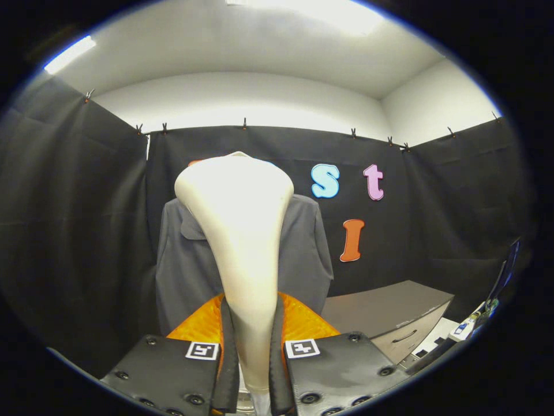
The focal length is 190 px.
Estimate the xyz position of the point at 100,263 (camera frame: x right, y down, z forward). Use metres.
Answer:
(-0.760, 0.283, 0.490)

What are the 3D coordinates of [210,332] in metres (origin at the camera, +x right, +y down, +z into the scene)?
(-0.032, 0.076, 0.071)

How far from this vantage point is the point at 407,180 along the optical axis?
130.4cm

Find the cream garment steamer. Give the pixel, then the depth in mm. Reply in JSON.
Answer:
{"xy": [239, 231], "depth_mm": 115}

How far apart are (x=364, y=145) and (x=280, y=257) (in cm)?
128.5

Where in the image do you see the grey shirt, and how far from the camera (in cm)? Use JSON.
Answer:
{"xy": [306, 248], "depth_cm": 45.4}

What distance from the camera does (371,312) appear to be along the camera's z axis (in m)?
0.499

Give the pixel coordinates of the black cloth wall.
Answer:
(68, 231)

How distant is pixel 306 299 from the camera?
0.419 m

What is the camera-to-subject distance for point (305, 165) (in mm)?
1175

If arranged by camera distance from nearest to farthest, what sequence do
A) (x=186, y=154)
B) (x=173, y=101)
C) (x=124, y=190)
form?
(x=124, y=190) < (x=186, y=154) < (x=173, y=101)

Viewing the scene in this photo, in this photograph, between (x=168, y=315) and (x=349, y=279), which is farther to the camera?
(x=349, y=279)

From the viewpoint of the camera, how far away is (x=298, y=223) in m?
0.464

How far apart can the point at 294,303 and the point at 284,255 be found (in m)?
0.328

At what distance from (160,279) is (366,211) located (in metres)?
1.272

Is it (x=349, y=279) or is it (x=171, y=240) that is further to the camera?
(x=349, y=279)

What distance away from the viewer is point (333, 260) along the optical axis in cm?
117.9

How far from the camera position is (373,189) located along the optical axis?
4.043ft

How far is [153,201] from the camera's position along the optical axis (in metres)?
0.993

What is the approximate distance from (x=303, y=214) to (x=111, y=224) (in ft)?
2.886
